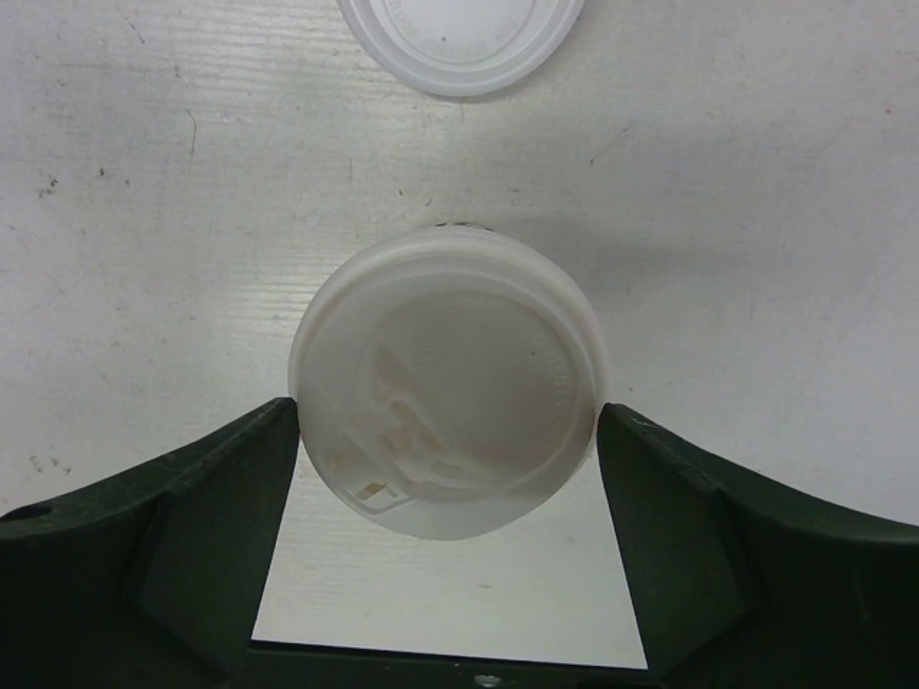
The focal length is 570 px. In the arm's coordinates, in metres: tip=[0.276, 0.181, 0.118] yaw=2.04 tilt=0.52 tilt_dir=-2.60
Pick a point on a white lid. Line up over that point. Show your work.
White lid: at (448, 358)
Where the gripper would land: (445, 413)
Gap right in the picture ≈ 0.001 m
Gap up in the picture ≈ 0.017 m
Picture right, in the arm's axes = (cos(yaw), sin(yaw)) = (cos(2.04), sin(2.04)) = (-0.452, 0.892)
Picture up, in the arm's axes = (-sin(yaw), cos(yaw)) = (-0.892, -0.452)
Move = gap right * picture right + gap up * picture up = 0.001 * (-0.452, 0.892) + 0.017 * (-0.892, -0.452) = (-0.016, -0.007) m
Target = tip + move = (0.276, 0.181) + (-0.016, -0.007) = (0.260, 0.174) m
Length of the move = sqrt((-0.016)^2 + (-0.007)^2) = 0.017 m
Lined up before the move (within 0.02 m)? 0.017 < 0.02, so yes
